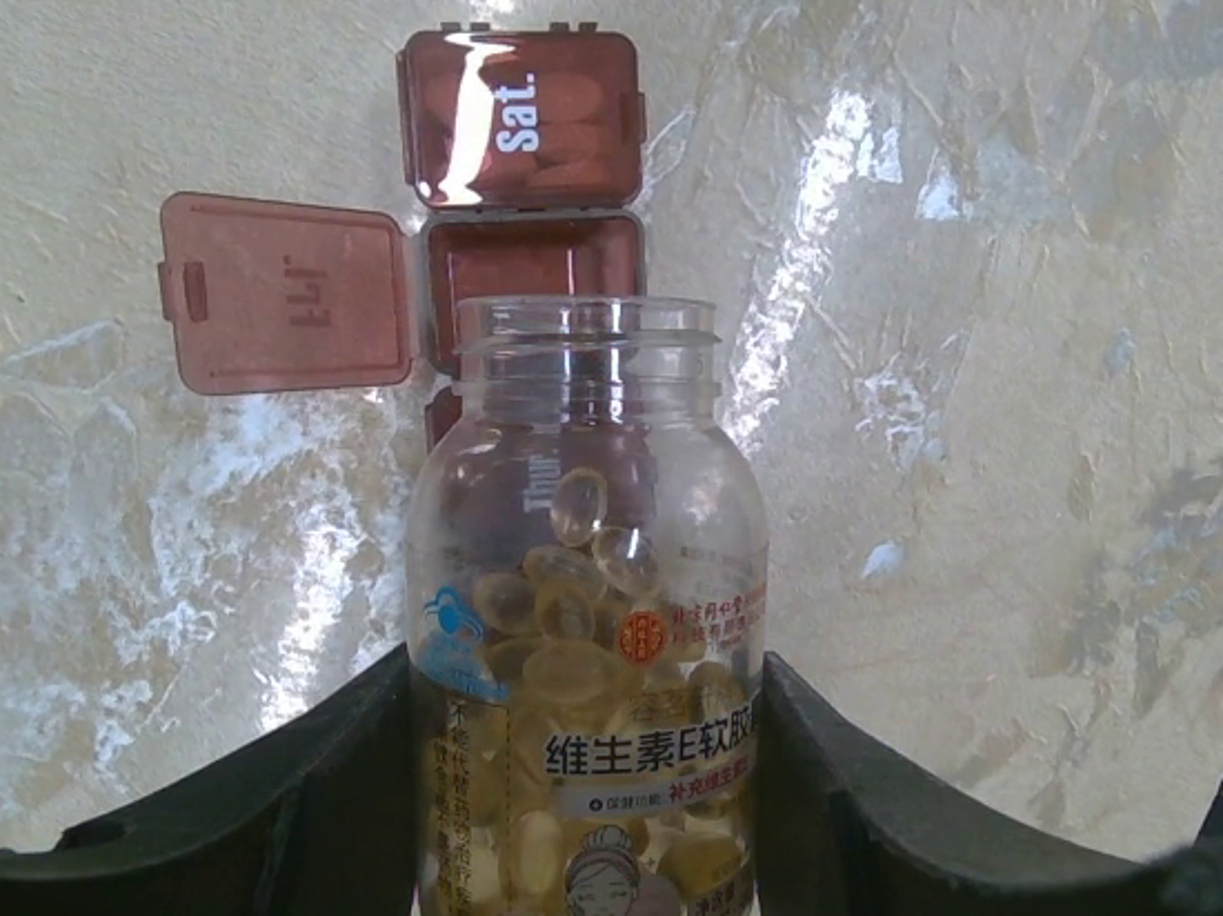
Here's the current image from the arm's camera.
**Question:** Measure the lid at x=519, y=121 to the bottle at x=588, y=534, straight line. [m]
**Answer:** ~0.08 meters

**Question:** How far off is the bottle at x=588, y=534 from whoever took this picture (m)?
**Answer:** Looks like 0.10 meters.

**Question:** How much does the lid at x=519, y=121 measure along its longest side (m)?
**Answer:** Roughly 0.04 meters at its longest.

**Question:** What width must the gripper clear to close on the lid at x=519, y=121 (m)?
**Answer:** Around 0.03 meters, I'd say.

